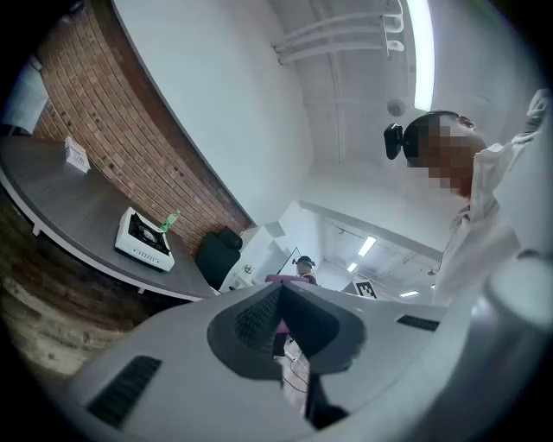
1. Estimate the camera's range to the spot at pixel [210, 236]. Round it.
127 cm.
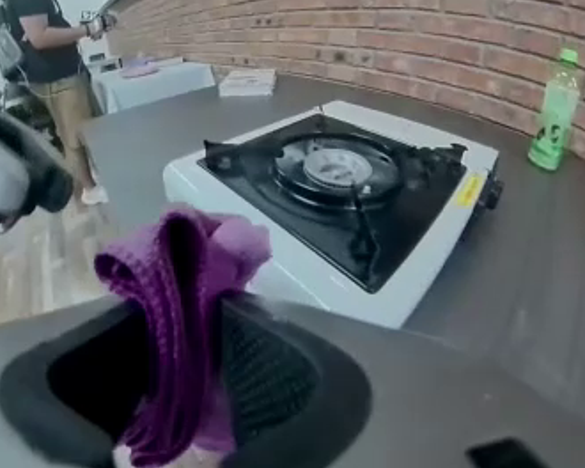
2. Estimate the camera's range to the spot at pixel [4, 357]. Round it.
4 cm.
